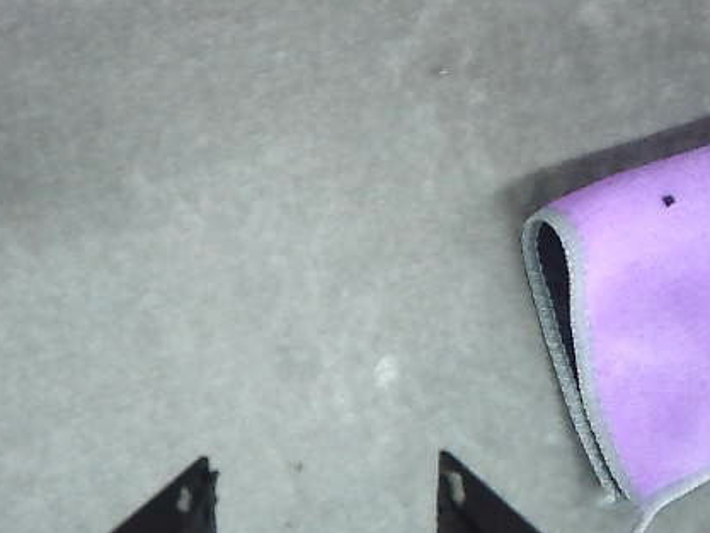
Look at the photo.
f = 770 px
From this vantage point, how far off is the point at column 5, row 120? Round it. about 23 centimeters
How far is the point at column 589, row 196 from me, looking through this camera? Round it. about 26 centimeters
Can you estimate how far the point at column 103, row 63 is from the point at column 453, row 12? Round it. about 12 centimeters
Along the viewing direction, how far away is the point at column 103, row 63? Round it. about 24 centimeters
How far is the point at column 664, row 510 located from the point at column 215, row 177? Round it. about 21 centimeters
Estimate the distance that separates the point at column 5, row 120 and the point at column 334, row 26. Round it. about 11 centimeters
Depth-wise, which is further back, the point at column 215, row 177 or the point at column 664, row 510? the point at column 664, row 510
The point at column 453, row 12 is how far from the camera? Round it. about 27 centimeters
